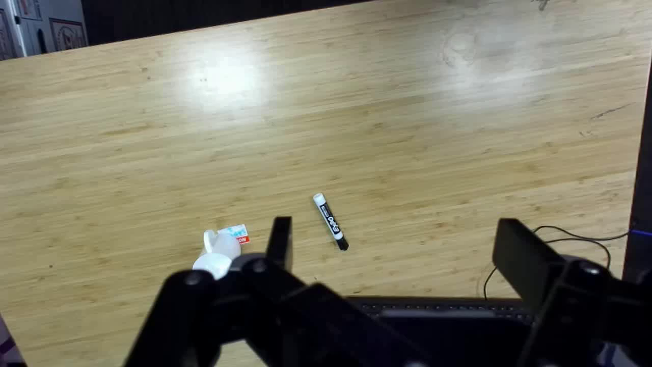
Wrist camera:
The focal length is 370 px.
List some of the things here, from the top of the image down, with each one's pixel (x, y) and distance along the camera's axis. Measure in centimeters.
- black dry-erase marker: [319, 199]; 64.7 cm
- white plastic bottle: [219, 250]; 61.6 cm
- black keyboard: [508, 308]; 75.3 cm

